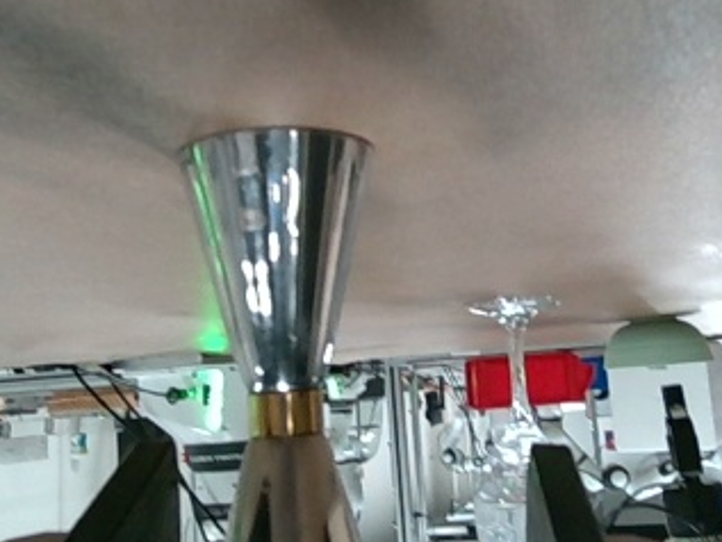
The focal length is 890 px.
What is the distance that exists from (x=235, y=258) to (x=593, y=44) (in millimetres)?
78

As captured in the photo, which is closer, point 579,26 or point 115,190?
point 579,26

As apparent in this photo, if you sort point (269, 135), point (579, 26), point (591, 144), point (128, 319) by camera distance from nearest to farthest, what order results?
1. point (579, 26)
2. point (269, 135)
3. point (591, 144)
4. point (128, 319)

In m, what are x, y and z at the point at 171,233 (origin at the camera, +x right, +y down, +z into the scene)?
(-0.055, -0.011, 0.263)

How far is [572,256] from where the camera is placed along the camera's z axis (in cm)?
39.4

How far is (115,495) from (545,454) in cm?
7.0

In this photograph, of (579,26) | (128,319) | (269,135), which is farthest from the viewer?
(128,319)

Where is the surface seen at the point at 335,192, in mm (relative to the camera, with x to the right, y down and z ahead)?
(-5, -15, 170)

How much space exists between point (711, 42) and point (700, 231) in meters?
0.232

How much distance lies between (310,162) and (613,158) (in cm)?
7.9

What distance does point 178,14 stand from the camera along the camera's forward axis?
110 millimetres

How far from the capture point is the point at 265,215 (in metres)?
0.165

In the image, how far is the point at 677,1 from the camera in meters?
0.115

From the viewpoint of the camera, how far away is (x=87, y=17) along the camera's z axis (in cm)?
10.9

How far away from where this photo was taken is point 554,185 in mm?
232

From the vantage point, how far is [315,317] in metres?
0.170

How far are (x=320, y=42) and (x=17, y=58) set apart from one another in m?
0.041

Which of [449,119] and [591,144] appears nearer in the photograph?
[449,119]

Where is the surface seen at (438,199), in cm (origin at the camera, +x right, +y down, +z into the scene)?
(2.1, -2.0, 24.0)

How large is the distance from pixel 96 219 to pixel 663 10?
0.162m

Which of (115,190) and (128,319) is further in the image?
(128,319)

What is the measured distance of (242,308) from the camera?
0.170 metres

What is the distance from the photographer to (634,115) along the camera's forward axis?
0.168m
